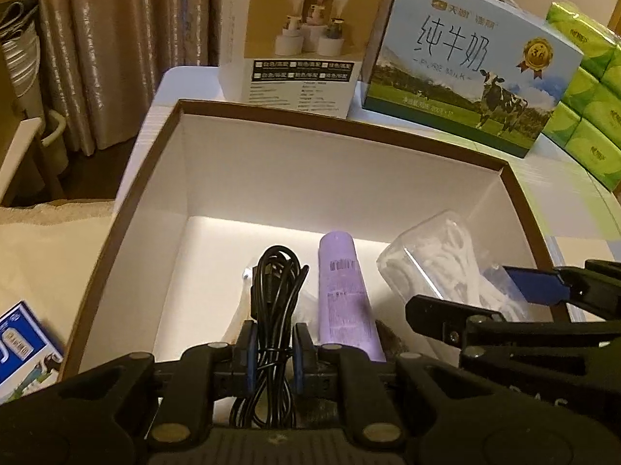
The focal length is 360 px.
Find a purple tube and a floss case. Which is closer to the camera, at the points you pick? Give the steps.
Purple tube: pixel (342, 293), depth ≈ 25.0 cm
Floss case: pixel (436, 250), depth ≈ 17.5 cm
Depths: 17.5 < 25.0
Answer: floss case
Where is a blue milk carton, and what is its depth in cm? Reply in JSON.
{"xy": [470, 61], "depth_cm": 35.8}
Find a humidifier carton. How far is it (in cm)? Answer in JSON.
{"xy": [296, 28], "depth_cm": 29.3}
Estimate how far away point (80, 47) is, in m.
1.052
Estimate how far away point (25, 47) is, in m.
0.801
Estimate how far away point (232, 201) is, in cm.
28.9
